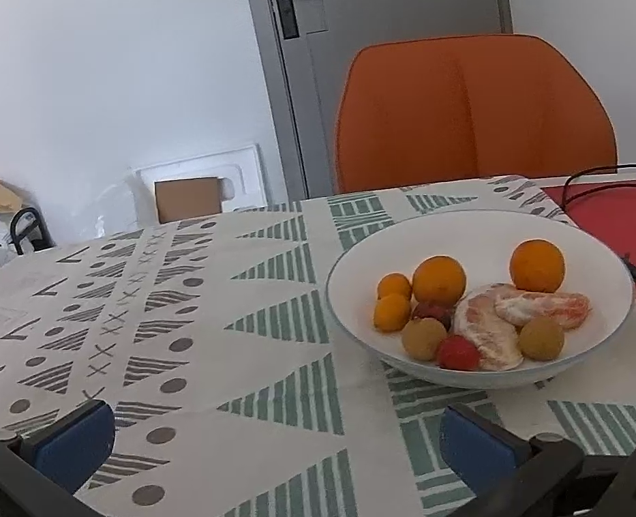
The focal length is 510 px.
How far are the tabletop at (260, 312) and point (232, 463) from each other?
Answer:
About 5.8 inches
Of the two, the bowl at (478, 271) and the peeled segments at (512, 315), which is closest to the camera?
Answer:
The peeled segments
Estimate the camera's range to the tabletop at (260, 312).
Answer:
About 15.2 inches
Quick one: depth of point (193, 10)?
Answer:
About 60.8 inches
